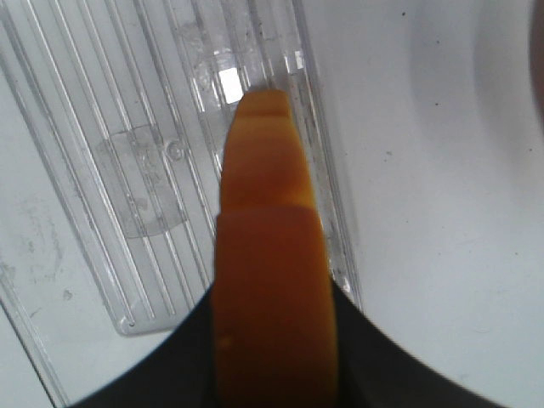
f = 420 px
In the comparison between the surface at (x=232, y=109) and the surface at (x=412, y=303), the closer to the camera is the surface at (x=232, y=109).
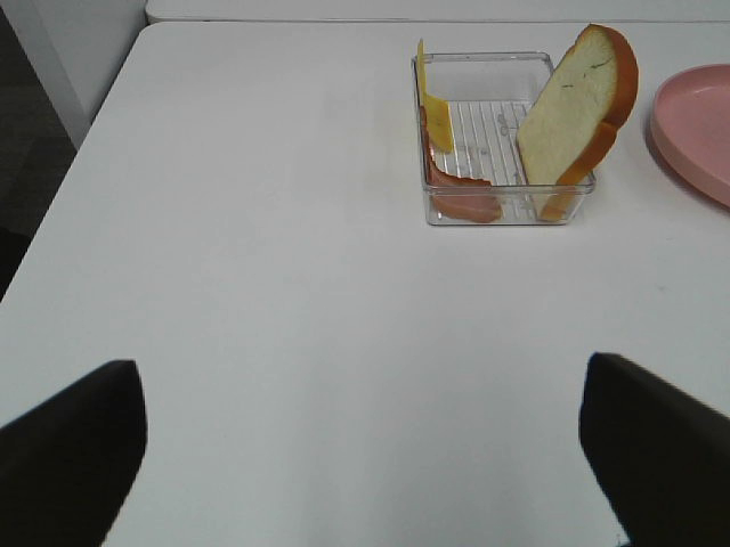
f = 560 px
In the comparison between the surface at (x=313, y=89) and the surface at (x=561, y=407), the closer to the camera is the surface at (x=561, y=407).
